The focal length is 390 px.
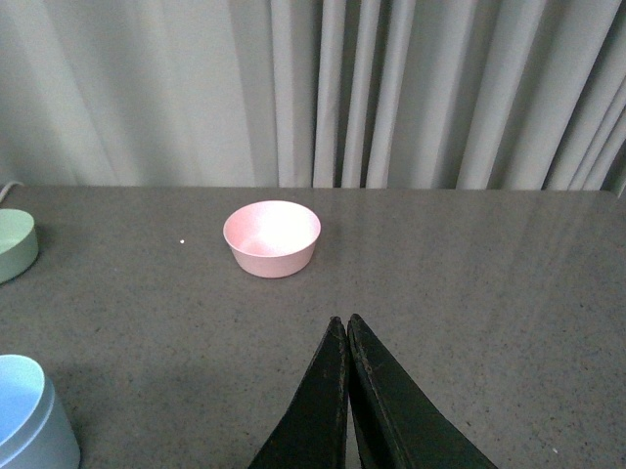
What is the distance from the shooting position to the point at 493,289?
46.6cm

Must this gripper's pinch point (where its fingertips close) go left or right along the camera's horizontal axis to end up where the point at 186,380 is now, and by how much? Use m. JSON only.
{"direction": "left", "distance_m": 0.126}

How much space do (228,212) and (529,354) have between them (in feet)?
1.458

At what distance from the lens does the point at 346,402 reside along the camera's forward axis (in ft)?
0.235

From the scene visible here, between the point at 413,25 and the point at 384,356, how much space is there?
558 millimetres

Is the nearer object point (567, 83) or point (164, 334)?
point (164, 334)

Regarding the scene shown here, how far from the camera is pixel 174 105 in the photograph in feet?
1.959

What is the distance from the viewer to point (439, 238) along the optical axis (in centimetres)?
55.7

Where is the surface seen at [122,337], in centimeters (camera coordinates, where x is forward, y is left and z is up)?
(40.1, 19.7, -10.2)

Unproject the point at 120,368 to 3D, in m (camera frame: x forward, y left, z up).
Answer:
(0.369, 0.184, -0.124)

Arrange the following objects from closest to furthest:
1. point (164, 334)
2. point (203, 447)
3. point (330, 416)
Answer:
point (330, 416) → point (203, 447) → point (164, 334)

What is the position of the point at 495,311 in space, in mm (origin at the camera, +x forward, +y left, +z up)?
(437, -205, -81)

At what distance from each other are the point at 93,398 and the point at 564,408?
1.367 feet

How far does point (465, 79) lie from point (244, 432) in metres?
0.556

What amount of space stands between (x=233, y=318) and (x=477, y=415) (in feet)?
0.838

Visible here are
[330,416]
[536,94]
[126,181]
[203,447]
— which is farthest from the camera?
[126,181]

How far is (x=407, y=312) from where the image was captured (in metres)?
0.435

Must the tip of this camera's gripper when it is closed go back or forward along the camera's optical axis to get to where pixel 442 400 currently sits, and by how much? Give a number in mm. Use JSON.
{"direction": "forward", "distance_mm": 244}

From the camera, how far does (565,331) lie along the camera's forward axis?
41.1cm

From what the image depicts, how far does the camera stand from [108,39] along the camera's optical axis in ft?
1.767

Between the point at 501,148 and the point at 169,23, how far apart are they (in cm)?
54.1

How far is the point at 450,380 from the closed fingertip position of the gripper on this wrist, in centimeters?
30.7

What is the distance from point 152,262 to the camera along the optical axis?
0.507 meters

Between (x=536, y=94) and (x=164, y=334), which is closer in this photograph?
(x=164, y=334)

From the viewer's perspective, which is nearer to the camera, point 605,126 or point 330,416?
point 330,416

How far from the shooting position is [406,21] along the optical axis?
1.630 feet

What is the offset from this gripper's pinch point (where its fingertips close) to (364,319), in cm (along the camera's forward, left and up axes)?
(32.6, -4.8, -6.5)
